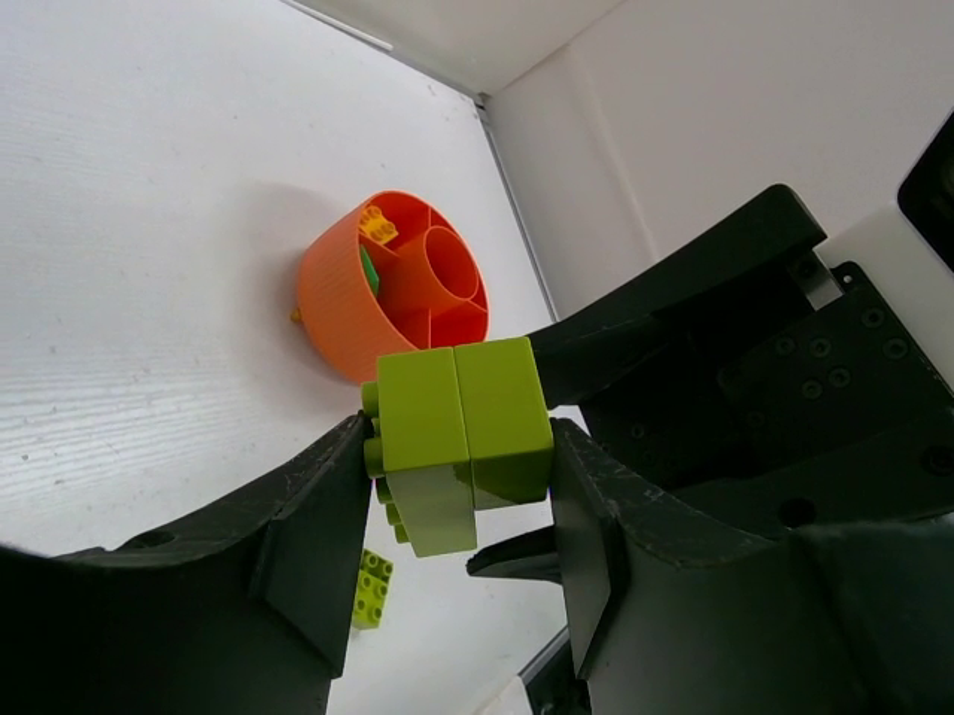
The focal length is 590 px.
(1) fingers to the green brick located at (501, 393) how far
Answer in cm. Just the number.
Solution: 1.9
